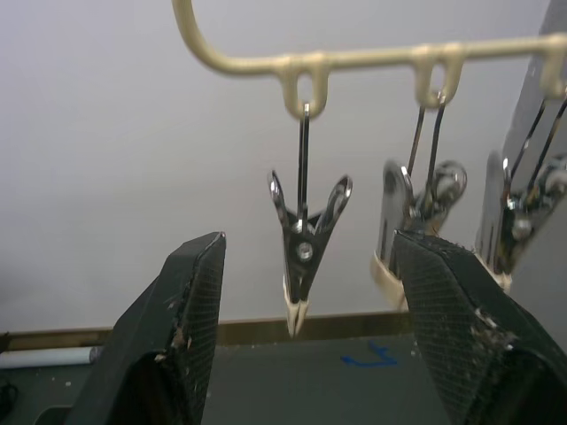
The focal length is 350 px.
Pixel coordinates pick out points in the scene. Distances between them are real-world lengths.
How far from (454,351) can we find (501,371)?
0.011m

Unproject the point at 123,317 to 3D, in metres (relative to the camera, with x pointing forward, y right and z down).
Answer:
(0.066, -0.030, 0.021)

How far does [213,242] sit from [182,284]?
21 millimetres

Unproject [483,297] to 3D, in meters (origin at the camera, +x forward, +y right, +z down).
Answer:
(0.065, 0.038, 0.017)

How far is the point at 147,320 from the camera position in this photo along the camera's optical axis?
2.47 inches

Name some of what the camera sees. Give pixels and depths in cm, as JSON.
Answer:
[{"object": "end clip", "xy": [305, 252], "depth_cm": 19.1}]

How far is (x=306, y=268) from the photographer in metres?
0.195

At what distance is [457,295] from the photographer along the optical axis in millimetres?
68

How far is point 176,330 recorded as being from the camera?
0.060 meters

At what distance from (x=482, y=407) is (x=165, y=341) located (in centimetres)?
5.8

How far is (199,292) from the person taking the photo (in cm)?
7.3

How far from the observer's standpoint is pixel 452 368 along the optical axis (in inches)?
2.76

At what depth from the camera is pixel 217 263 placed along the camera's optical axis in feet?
0.298

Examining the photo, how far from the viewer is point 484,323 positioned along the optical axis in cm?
6.1
